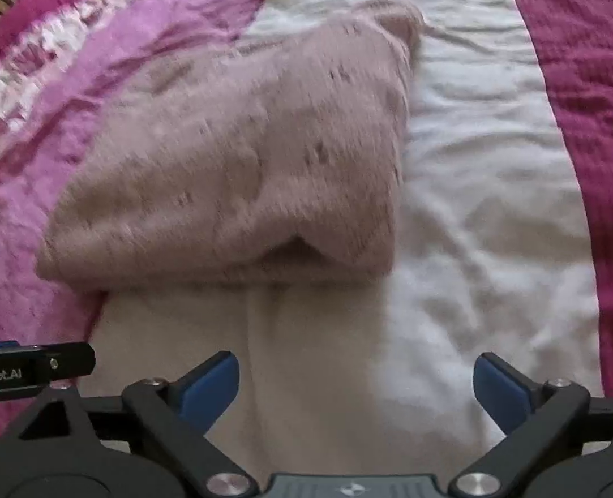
**Question:** What is the depth value of the surface at (119, 14), in inches? Round it.
**Answer:** 30 in

**Question:** Estimate the extra distance from the camera to the surface at (536, 255) compared with the surface at (492, 460). Use inches. Round it.
**Answer:** 5 in

**Question:** Please report the distance between the lens and the surface at (498, 57). Use inches. Round it.
**Answer:** 11 in

